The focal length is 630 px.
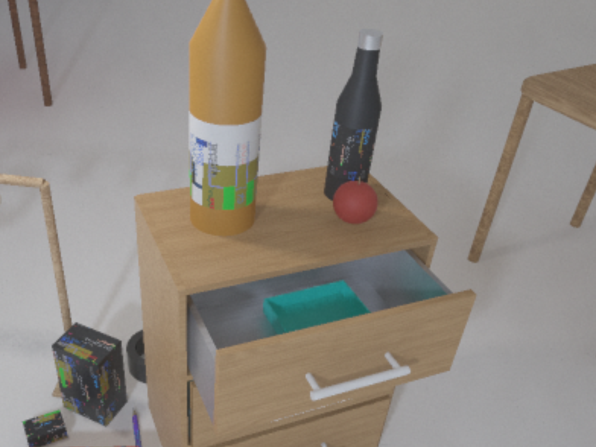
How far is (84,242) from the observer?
152.4 centimetres

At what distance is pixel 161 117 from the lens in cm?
215.6

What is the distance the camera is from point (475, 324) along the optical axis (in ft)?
4.647

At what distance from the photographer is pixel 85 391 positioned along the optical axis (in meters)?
1.043

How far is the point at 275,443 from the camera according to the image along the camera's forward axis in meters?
0.951

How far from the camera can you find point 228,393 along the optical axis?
0.690 metres

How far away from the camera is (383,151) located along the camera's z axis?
2.089 metres

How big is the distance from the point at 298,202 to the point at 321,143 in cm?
121.6

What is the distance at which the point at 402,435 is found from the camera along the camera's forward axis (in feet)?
3.730

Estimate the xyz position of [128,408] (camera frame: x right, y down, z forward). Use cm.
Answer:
(-31.1, 33.9, 111.6)

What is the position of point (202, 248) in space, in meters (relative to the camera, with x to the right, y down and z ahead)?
(-0.120, 0.032, 0.791)

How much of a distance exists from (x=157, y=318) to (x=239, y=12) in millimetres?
427

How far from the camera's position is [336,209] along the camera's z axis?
85.3 cm

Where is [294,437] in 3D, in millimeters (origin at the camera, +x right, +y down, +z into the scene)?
(-6, 332, 962)
